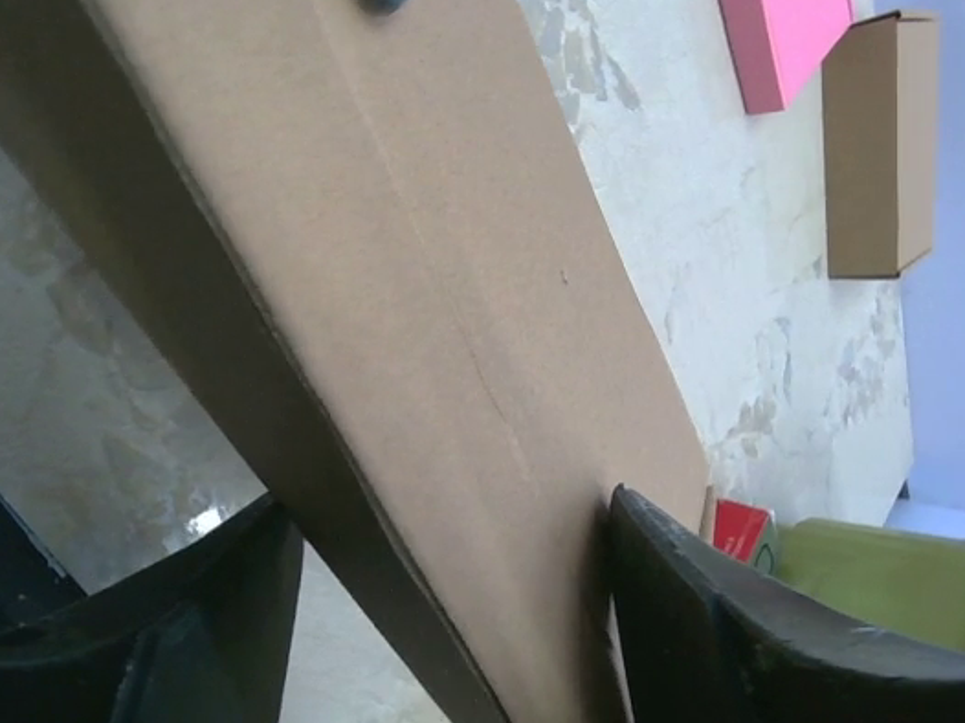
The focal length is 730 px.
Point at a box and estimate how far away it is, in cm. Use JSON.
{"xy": [881, 70], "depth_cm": 49.9}
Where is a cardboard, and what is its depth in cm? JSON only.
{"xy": [334, 202], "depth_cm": 9.6}
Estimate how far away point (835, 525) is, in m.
0.507
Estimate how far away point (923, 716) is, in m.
0.048
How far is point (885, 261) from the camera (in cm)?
54.1
